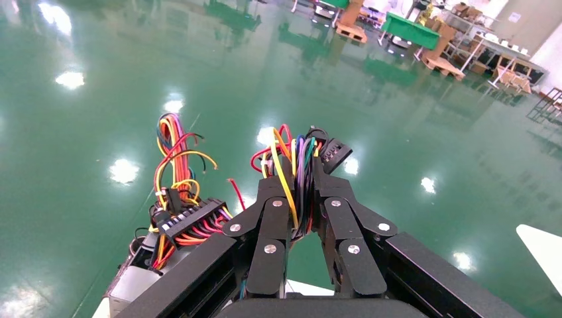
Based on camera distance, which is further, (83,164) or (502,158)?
(502,158)

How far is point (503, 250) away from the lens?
2.078m

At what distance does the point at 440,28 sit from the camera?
5205 millimetres

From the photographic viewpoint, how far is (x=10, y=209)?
4.087ft

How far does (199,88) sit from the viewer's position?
7.802 feet

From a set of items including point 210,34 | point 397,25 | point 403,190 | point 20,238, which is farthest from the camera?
point 397,25

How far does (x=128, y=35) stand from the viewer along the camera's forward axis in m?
2.644

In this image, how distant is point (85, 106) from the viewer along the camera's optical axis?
182.7cm

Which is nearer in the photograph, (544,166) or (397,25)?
(544,166)

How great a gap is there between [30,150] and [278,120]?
1.588m

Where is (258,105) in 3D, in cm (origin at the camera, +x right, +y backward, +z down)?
(-20.6, -246.9, -48.2)

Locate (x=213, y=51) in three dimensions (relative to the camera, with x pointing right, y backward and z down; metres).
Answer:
(-0.715, -2.948, -1.135)

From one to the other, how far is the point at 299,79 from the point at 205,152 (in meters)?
1.606

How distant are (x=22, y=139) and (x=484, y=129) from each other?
4601 mm

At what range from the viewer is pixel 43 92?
1807 mm

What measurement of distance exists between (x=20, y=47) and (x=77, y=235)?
170.4 centimetres

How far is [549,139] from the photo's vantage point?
4243mm

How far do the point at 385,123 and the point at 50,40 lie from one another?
300.2cm

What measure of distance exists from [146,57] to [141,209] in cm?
160.3

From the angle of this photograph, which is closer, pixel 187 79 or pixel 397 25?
pixel 187 79

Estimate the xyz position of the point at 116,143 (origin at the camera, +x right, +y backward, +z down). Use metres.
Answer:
(-0.979, -1.689, -0.110)

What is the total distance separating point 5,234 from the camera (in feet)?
3.846

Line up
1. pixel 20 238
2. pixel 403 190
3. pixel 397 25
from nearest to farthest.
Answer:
pixel 20 238 < pixel 403 190 < pixel 397 25
